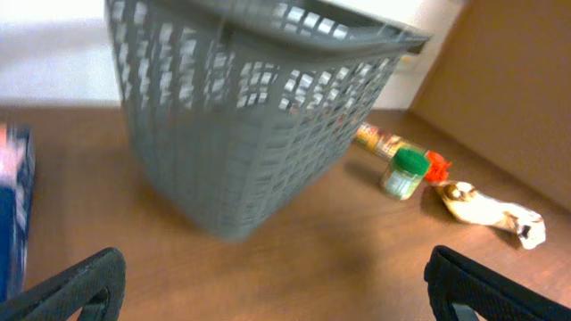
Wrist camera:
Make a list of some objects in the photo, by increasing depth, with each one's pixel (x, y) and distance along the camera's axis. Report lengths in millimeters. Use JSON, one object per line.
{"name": "gray plastic basket", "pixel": [232, 108], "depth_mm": 235}
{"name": "green-lidded jar", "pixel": [407, 168], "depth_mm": 529}
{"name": "brown and white packet", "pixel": [467, 203], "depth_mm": 557}
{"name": "red object", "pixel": [437, 172], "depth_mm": 648}
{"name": "yellow tube", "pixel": [384, 144], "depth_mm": 692}

